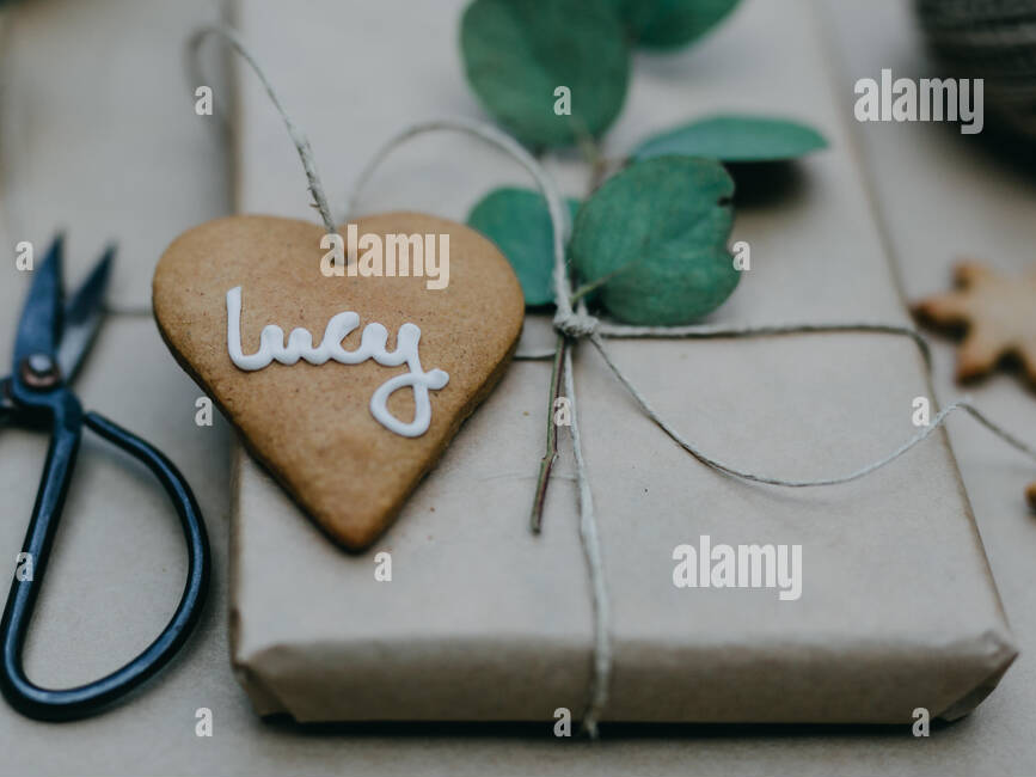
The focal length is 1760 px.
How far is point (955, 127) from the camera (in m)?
0.456
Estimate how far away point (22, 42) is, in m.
0.470
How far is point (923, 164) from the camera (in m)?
0.451
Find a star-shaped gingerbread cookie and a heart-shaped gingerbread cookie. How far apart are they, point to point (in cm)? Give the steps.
Star-shaped gingerbread cookie: at (1010, 324), depth ~ 40.3 cm
Heart-shaped gingerbread cookie: at (339, 347), depth ~ 34.0 cm
Difference across the image ~ 15.2 cm
Depth difference = 40.3 - 34.0 = 6.3 cm
Distance = sqrt(difference across the image**2 + depth difference**2) = sqrt(15.2**2 + 6.3**2) = 16.5 cm
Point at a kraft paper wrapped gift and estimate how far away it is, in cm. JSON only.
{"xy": [648, 493], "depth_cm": 34.5}
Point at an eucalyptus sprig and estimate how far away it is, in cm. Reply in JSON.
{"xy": [582, 91], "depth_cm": 39.5}
